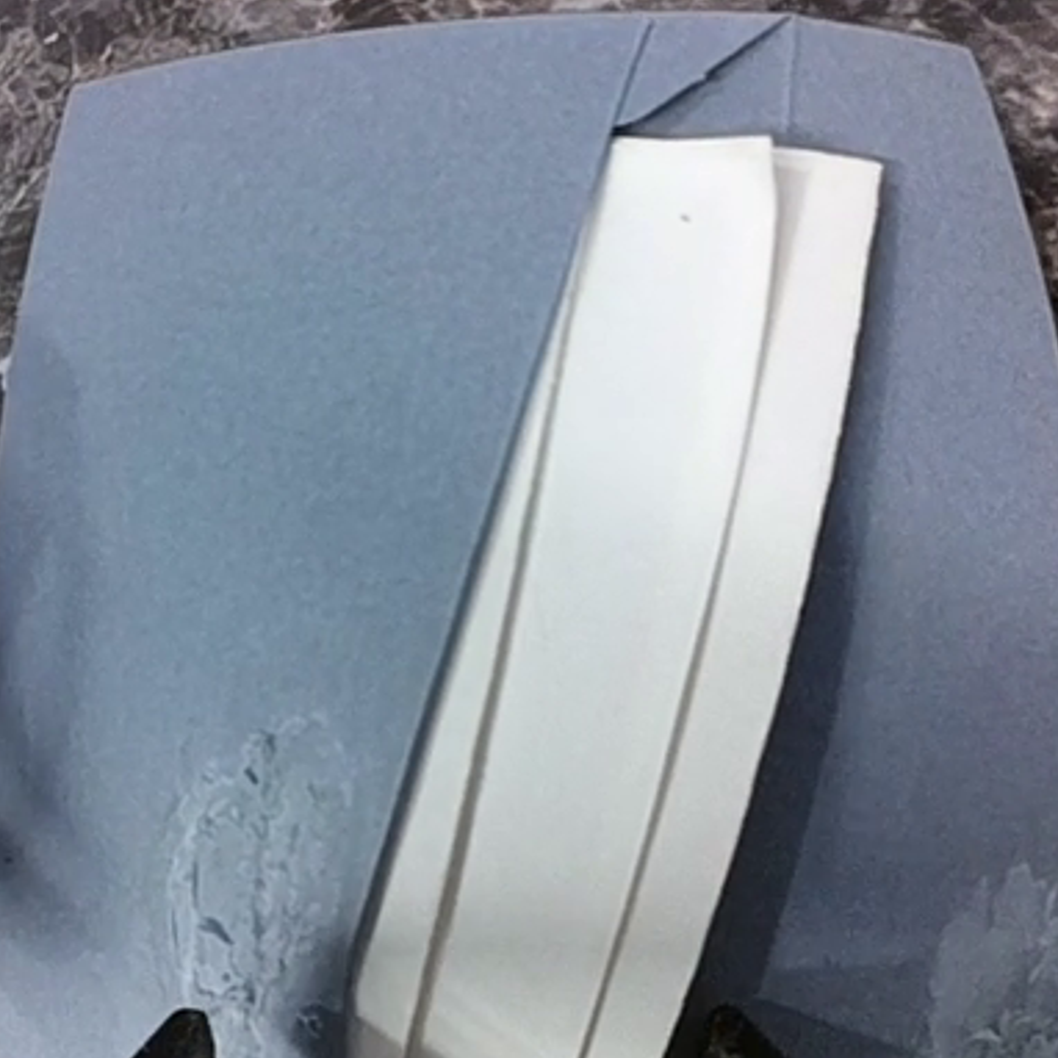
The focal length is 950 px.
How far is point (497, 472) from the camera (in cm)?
9.6
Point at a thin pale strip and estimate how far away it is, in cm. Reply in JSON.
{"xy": [627, 530], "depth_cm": 8.9}
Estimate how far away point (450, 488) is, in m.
0.098
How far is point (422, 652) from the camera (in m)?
0.100
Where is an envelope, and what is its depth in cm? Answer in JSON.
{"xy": [306, 242], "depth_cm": 10.9}
